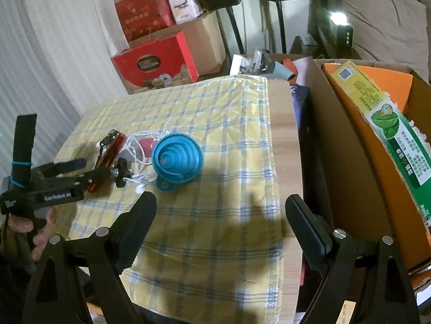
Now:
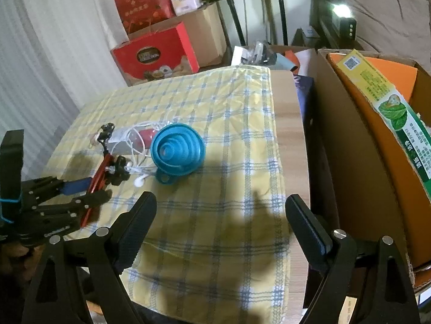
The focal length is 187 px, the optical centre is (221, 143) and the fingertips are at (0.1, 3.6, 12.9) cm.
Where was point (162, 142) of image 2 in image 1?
[162, 151]
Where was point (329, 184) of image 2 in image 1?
[324, 192]
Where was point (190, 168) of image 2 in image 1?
[189, 176]
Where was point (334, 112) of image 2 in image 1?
[328, 121]
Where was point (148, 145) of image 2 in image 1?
[148, 154]
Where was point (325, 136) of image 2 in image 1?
[321, 144]
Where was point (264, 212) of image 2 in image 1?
[259, 218]
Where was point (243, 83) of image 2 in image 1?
[240, 94]
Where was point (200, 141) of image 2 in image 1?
[199, 151]
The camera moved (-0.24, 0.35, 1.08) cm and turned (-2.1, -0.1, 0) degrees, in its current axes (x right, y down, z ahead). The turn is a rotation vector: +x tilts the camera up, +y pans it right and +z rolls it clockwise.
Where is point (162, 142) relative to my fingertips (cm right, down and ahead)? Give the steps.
In image 1: (162, 151)
Lens distortion: small
With the camera's turn undone = (162, 151) rotated by (2.1, 0.1, 0) degrees = (162, 144)
Shift in y = 144 − 142 = 2 px, too small to triangulate
Estimated depth ≈ 20.8 cm
Right of the camera ≈ -6.8 cm
Down from the camera ≈ -0.1 cm
From the fingertips = (right, down, depth) − fingertips = (-6.8, -0.1, 20.8) − (0.1, 3.6, 12.9) = (-6.9, -3.7, 7.9) cm
Between the fingers? no
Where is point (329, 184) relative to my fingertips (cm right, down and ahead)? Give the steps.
In image 1: (324, 192)
Lens distortion: too large to triangulate
Estimated depth ≈ 25.2 cm
Right of the camera ≈ 17.0 cm
Down from the camera ≈ 6.5 cm
From the fingertips = (right, down, depth) − fingertips = (17.0, 6.5, 25.2) − (0.1, 3.6, 12.9) = (16.9, 2.9, 12.3) cm
Between the fingers? no
